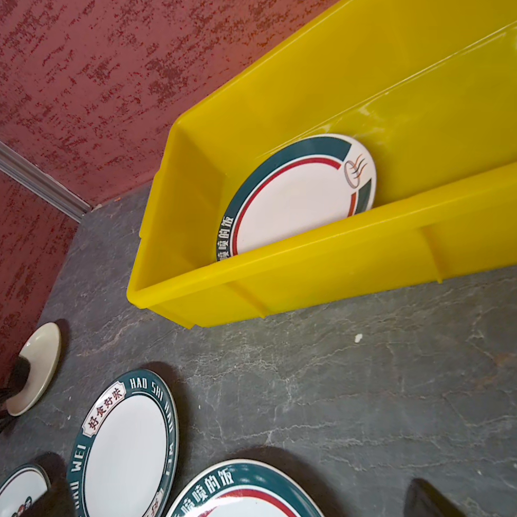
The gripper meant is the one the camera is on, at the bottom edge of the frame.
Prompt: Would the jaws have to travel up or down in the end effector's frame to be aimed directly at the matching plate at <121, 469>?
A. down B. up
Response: A.

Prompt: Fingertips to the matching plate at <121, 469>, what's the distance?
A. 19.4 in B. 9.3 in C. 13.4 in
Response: C.

